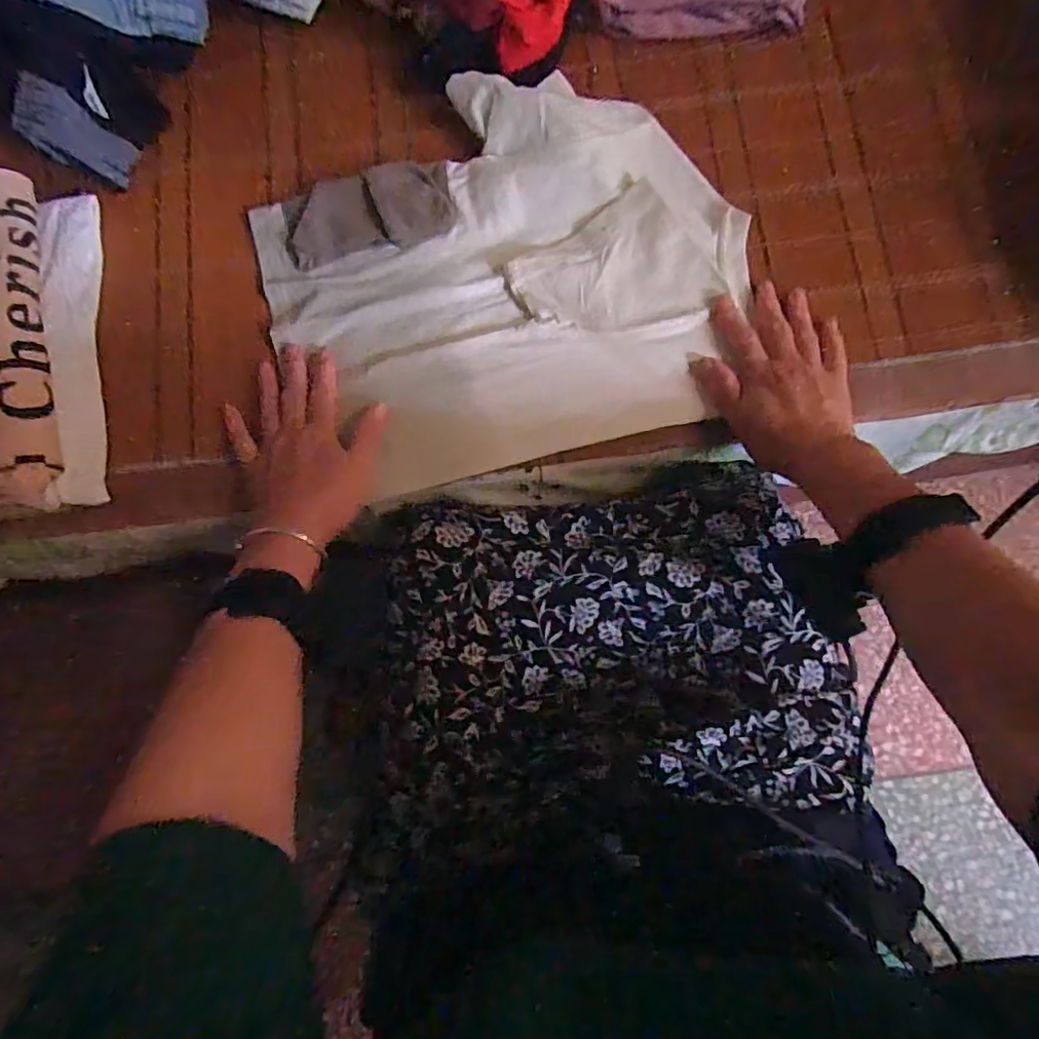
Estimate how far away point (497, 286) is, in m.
0.479
